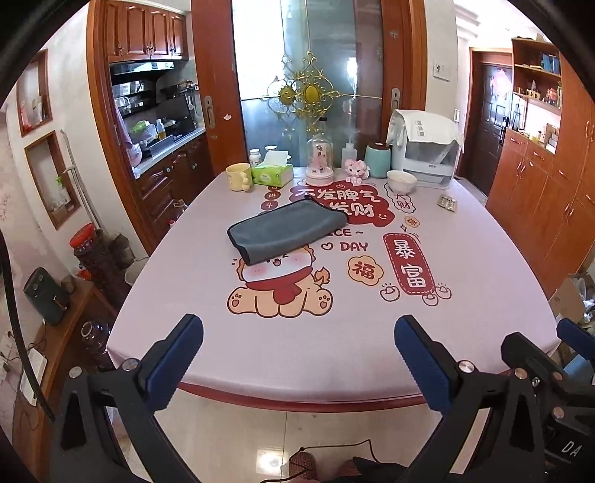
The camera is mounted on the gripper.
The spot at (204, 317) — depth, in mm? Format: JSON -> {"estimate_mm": 418}
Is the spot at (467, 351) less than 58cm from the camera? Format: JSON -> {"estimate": true}
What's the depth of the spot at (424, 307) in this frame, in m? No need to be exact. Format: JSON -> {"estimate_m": 0.41}
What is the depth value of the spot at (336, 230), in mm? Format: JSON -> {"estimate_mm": 606}
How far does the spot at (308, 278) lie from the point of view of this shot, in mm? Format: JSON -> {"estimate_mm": 485}
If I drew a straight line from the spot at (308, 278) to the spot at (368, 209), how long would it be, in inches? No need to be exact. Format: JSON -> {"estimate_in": 13}
